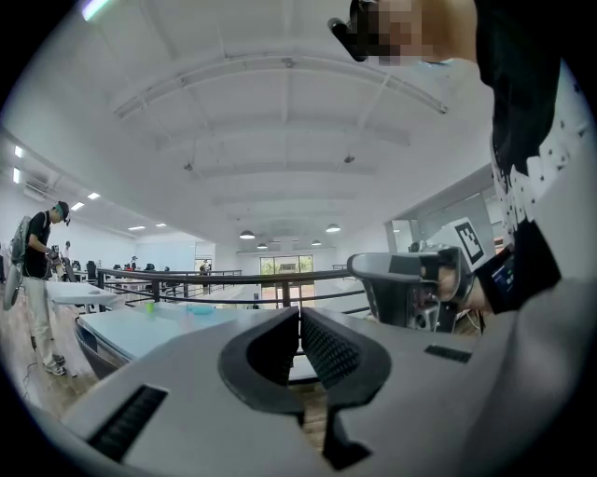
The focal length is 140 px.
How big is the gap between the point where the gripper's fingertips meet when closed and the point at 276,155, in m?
4.168

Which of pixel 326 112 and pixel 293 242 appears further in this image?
pixel 293 242

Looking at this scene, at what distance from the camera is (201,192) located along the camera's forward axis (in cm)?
435.5

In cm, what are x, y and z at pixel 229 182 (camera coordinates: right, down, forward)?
(-237.3, -198.3, 425.3)

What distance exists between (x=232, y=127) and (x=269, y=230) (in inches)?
220.57

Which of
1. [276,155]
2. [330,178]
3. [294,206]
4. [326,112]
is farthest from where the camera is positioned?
[294,206]

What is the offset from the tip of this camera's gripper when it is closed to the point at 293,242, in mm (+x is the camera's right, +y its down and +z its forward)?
(-351, 36, 7366)

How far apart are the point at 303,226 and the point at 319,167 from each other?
4.038 metres

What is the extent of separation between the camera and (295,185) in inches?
195.32

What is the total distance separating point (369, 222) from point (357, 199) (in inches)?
49.00

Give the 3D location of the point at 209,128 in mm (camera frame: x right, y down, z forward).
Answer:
(-1849, -2320, 2137)

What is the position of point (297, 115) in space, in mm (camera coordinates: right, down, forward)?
(-55, -2527, 2297)

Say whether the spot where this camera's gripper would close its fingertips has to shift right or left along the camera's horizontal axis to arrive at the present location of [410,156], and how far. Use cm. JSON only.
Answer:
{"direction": "right", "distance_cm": 301.0}

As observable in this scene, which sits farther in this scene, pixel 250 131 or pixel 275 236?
pixel 275 236

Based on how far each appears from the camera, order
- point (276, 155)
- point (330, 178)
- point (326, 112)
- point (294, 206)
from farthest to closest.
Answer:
point (294, 206)
point (330, 178)
point (276, 155)
point (326, 112)

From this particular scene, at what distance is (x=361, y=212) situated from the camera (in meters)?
6.007

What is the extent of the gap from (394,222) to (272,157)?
512.3cm

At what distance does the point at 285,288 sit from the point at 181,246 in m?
6.793

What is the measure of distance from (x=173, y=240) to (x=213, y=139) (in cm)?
564.6

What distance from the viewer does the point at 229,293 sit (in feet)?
21.267

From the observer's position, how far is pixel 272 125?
2394mm

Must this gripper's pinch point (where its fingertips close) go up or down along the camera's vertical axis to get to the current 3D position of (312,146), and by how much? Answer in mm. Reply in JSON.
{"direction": "up", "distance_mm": 2503}

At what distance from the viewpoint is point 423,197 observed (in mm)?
2954

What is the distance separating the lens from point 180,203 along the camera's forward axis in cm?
343.6

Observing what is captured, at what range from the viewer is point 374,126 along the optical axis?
2.498 m

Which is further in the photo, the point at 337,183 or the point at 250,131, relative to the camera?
the point at 337,183

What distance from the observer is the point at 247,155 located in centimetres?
329.2
